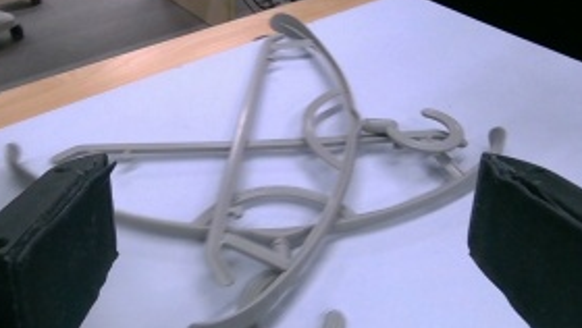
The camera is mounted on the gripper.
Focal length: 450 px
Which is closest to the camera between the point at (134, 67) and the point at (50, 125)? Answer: The closer one is the point at (50, 125).
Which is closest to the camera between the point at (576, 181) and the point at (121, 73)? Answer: The closer one is the point at (576, 181).
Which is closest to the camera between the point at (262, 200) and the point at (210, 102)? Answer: The closer one is the point at (262, 200).
